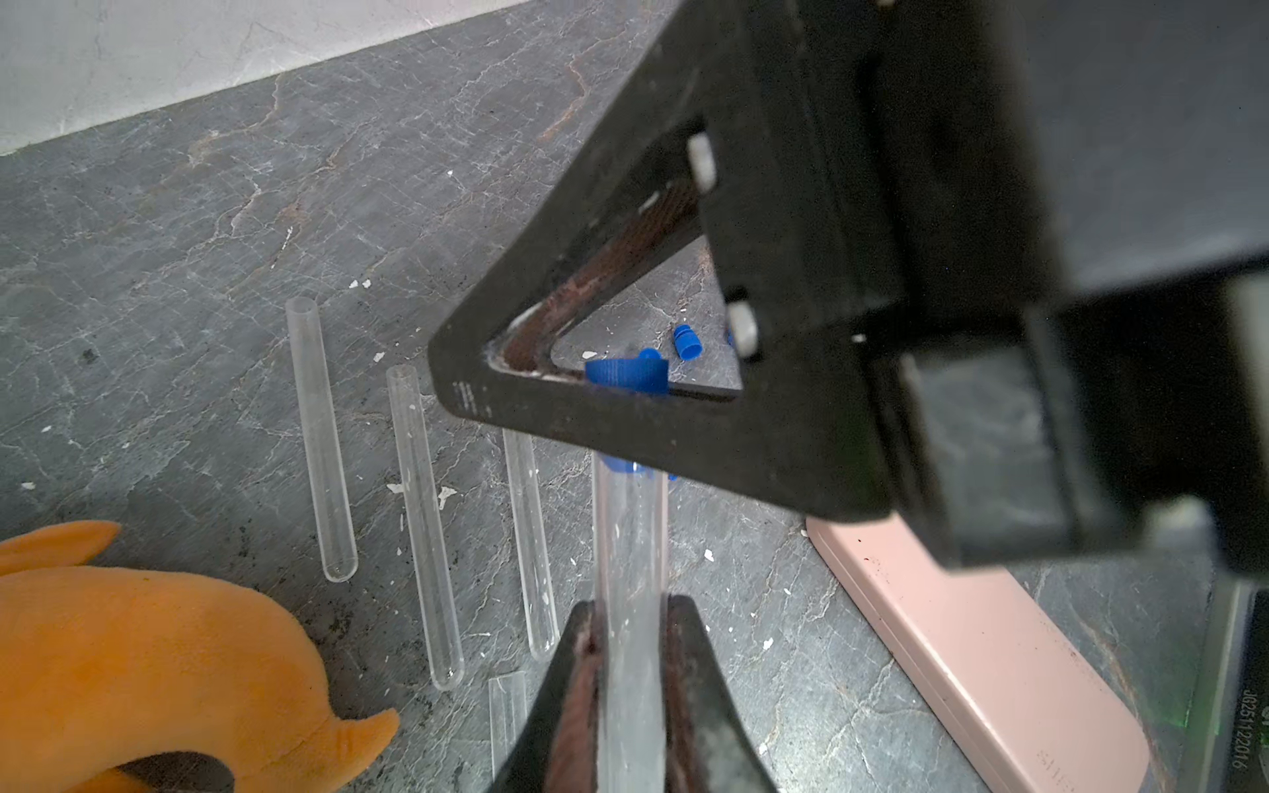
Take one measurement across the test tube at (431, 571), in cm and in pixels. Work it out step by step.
Physical span ≈ 15.8 cm
Endpoints: (399, 366), (450, 689)
Span in pixels = √((450 − 399)² + (689 − 366)²) = 327 px
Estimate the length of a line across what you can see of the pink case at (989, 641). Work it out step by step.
Physical span ≈ 7.2 cm
Endpoints: (923, 696), (1035, 604)
Span in pixels = √((1035 − 923)² + (696 − 604)²) = 145 px
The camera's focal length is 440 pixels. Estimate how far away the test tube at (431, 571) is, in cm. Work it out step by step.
Depth = focal length × physical span ÷ span in pixels = 440 × 15.8 ÷ 327 = 21.3 cm
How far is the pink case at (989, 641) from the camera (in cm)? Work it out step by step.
Depth = focal length × physical span ÷ span in pixels = 440 × 7.2 ÷ 145 = 21.8 cm
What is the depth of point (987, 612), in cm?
21.9
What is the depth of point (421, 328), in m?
0.273
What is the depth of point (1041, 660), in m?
0.212
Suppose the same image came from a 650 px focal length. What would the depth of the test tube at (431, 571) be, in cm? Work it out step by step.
Depth = focal length × physical span ÷ span in pixels = 650 × 15.8 ÷ 327 = 31.4 cm
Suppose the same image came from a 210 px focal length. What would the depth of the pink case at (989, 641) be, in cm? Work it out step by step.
Depth = focal length × physical span ÷ span in pixels = 210 × 7.2 ÷ 145 = 10.4 cm
